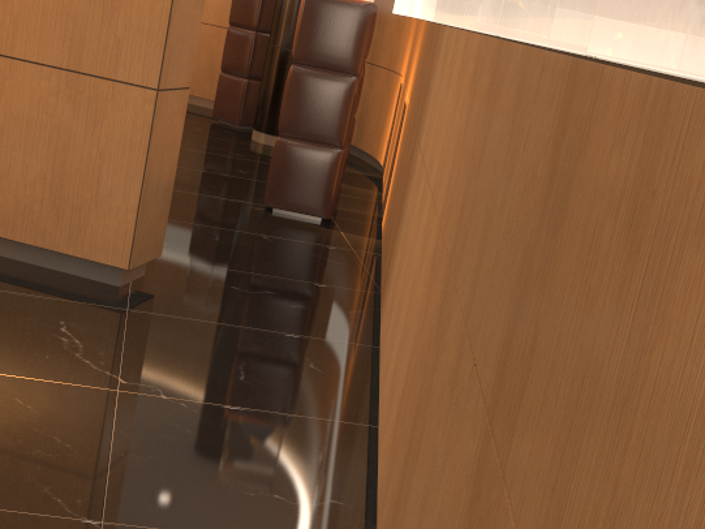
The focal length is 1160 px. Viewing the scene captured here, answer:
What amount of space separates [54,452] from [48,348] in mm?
940

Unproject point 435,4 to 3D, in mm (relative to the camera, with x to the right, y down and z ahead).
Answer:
(456, -1428, 6357)

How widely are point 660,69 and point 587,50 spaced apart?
41 centimetres

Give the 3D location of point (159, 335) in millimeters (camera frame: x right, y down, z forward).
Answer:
(-795, 292, 4734)

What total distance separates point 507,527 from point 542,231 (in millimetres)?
389

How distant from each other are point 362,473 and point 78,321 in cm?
155

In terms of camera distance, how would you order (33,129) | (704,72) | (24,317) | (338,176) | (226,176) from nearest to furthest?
(704,72) < (24,317) < (33,129) < (338,176) < (226,176)

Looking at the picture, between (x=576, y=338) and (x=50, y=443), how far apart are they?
103 inches

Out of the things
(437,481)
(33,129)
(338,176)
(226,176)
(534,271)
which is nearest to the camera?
(534,271)

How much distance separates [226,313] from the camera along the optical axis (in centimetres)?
525

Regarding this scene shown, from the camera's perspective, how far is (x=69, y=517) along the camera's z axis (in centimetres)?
307

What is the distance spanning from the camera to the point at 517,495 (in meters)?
1.32

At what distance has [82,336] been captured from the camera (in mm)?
4520

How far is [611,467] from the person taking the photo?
37.7 inches

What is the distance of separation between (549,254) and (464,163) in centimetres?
136

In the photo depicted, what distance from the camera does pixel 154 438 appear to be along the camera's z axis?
3697 millimetres

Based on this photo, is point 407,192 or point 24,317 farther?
point 407,192

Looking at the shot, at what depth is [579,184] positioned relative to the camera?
4.37 ft

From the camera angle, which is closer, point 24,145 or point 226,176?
point 24,145

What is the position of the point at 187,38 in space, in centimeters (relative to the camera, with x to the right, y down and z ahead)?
(-75, -103, 523)

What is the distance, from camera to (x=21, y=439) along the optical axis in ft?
11.4

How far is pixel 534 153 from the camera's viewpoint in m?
1.71

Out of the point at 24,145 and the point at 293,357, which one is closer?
the point at 293,357
